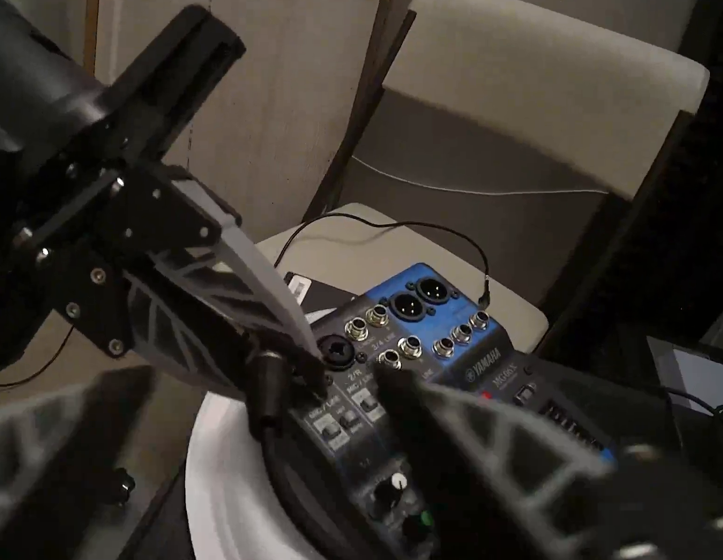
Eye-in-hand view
Q1. What's the distance from my viewpoint to point (685, 382)? (Unit: mm)
A1. 895 millimetres

Q2. What's the distance from my viewpoint to point (207, 326)? (Unit: mm)
A2. 142 millimetres

Q3. What's the distance from my viewpoint to point (157, 47)? (Unit: mm)
A3. 117 millimetres

Q4. What's the distance from my viewpoint to point (385, 162)? (Unit: mm)
A4. 1136 millimetres

Q5. What's the distance from my viewpoint to point (535, 475)? (Unit: mm)
A5. 74 millimetres

